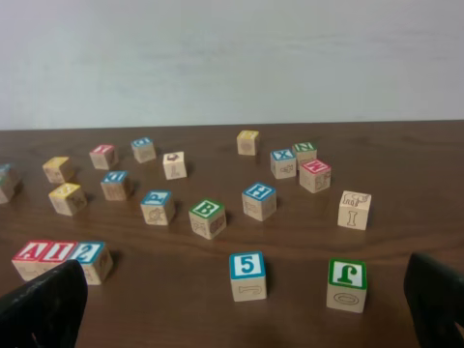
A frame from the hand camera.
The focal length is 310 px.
alignment offset from the gripper's centerline to the block near [346, 288]: right by 3.4 in and down by 4.7 in
lateral gap from the fingertips to the blue-edged cube near [260, 193]: right by 0.9 in
depth to the block near [346, 288]: 9.9 in
the blue-edged cube near [260, 193] along-axis distance ahead of gripper: 10.0 in
